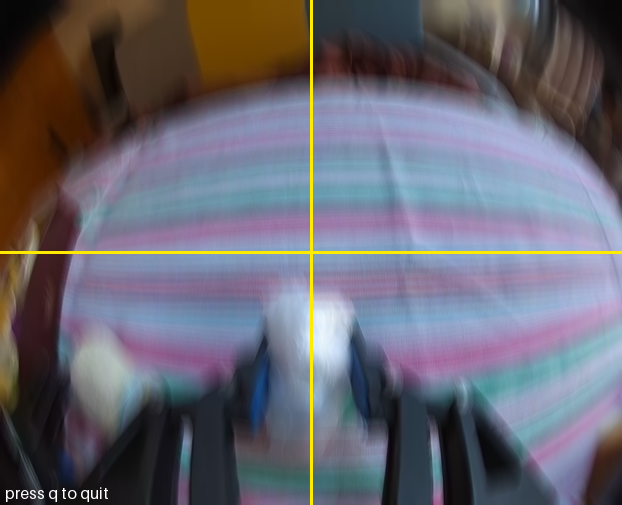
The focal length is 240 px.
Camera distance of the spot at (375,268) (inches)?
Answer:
5.4
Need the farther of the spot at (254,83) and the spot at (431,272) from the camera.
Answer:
spot at (254,83)
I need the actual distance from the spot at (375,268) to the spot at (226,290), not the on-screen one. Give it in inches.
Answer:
3.6
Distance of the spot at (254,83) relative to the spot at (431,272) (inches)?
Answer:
13.6
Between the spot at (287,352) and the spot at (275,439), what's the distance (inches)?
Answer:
1.7
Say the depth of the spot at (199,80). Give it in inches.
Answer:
22.2
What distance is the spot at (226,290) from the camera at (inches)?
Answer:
5.5
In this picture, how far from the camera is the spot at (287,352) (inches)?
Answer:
3.6
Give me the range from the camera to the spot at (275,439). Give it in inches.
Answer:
3.5
